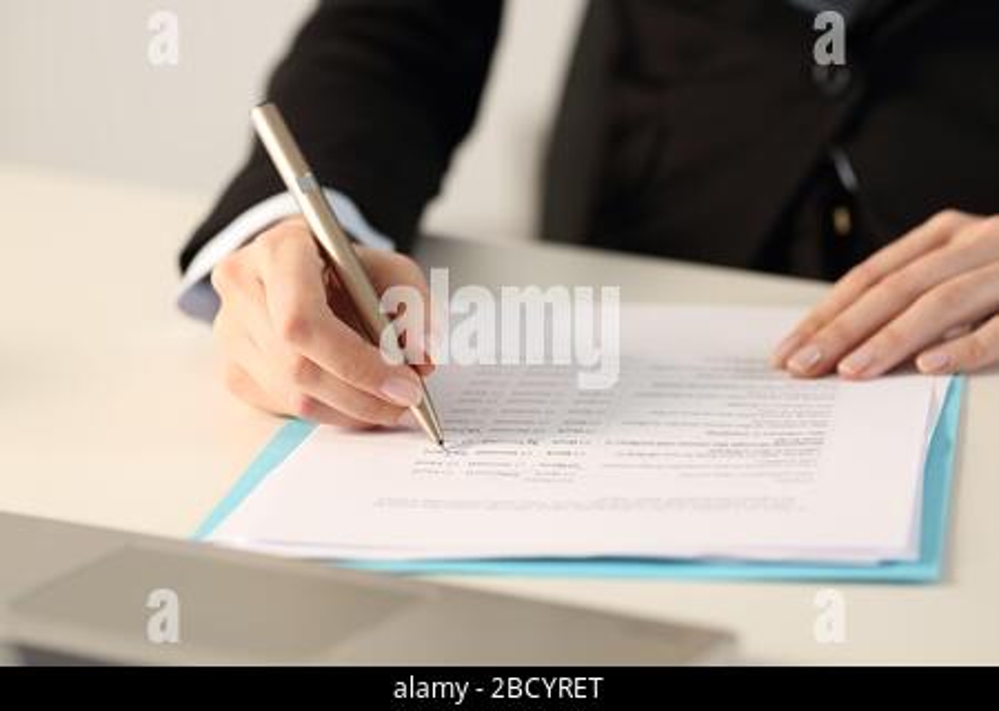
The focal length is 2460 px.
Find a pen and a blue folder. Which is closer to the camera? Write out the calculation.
Pen: at (336, 245), depth ≈ 79.5 cm
Blue folder: at (649, 565), depth ≈ 69.3 cm
Depths: 69.3 < 79.5
Answer: blue folder
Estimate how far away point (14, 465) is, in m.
0.78
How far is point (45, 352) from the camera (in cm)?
88.1
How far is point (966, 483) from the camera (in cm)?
75.0
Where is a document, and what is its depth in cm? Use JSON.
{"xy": [618, 461], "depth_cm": 74.6}
